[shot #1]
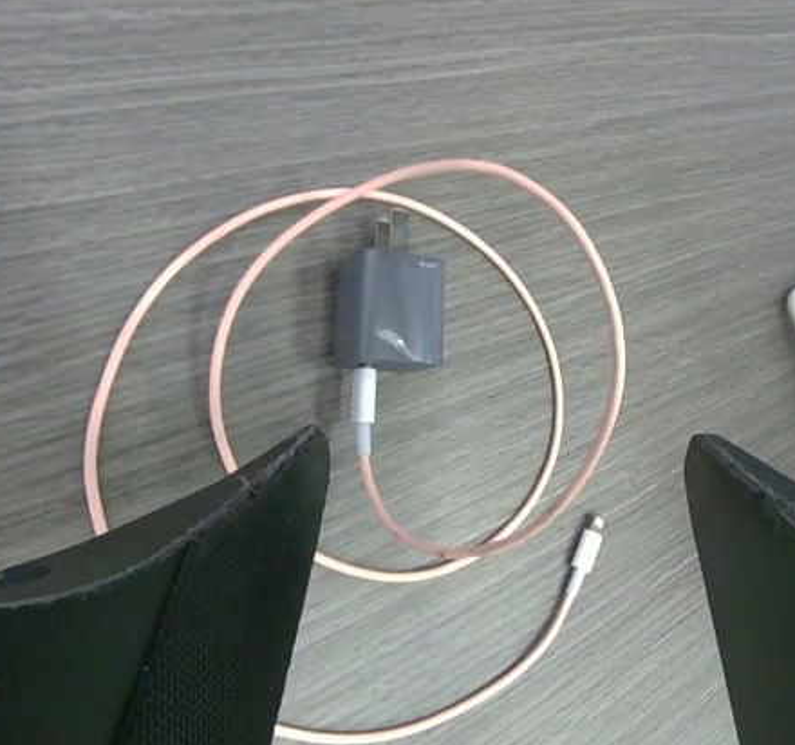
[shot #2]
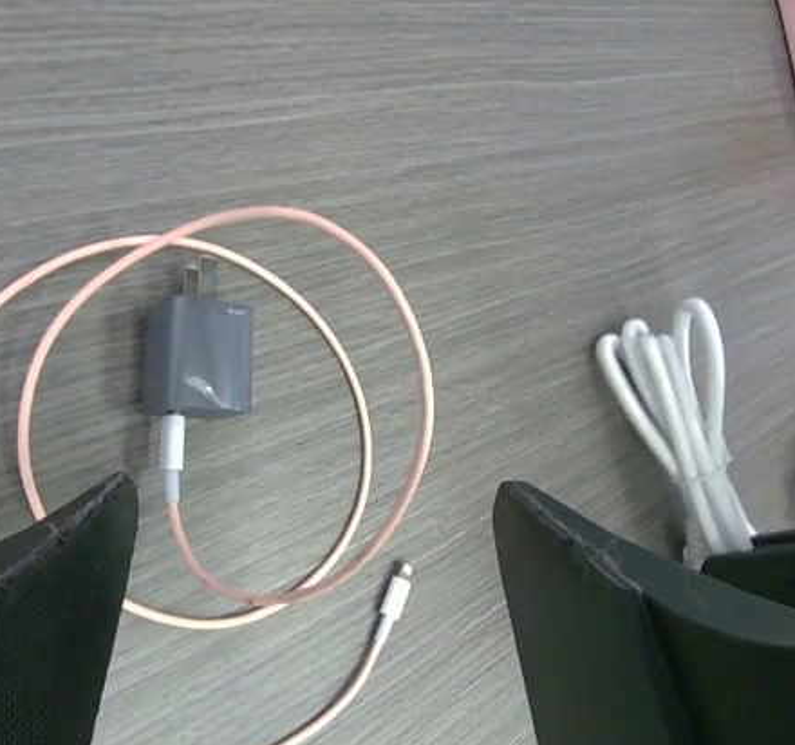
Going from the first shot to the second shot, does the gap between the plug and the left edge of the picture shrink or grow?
Shrink
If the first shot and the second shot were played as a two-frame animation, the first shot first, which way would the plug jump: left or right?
Left
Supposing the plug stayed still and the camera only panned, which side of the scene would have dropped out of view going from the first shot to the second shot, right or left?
Left
